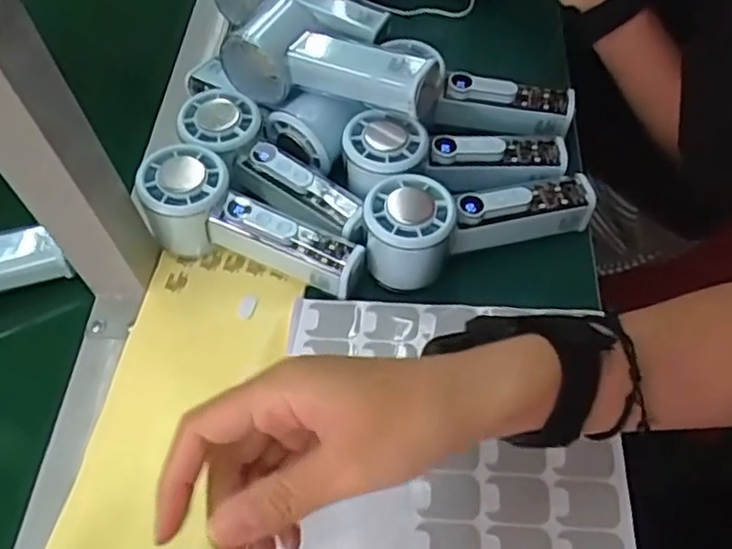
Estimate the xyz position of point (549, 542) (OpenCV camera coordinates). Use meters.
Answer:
(0.096, 0.141, 0.354)

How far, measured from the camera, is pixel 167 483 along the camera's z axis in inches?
10.46

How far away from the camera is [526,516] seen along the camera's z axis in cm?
36.2

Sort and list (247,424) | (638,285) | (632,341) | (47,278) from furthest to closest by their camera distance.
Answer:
(638,285), (47,278), (632,341), (247,424)

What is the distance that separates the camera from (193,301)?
18.32 inches

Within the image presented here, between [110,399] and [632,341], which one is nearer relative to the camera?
[632,341]

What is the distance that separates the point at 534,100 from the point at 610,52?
0.078 m

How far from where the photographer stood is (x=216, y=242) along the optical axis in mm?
460

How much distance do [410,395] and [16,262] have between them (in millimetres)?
319

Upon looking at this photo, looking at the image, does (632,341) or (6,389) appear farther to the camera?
(6,389)

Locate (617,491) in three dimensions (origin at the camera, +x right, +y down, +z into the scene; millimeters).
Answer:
(136, 117, 365)

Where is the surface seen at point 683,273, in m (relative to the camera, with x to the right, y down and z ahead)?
(0.382, -0.002, 0.808)

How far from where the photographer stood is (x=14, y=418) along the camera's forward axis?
2.830 ft

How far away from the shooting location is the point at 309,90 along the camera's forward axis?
47.8 centimetres

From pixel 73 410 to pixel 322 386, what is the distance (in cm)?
23.2

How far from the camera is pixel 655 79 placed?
539 millimetres

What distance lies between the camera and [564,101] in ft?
1.650

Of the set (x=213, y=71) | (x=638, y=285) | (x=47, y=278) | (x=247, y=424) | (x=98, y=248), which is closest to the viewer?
(x=247, y=424)

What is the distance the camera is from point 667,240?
70.8 centimetres

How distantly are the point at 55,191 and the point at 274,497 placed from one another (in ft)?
0.732

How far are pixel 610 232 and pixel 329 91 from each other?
0.380 meters

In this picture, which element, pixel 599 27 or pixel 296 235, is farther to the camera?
pixel 599 27

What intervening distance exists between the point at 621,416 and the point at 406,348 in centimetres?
14.5
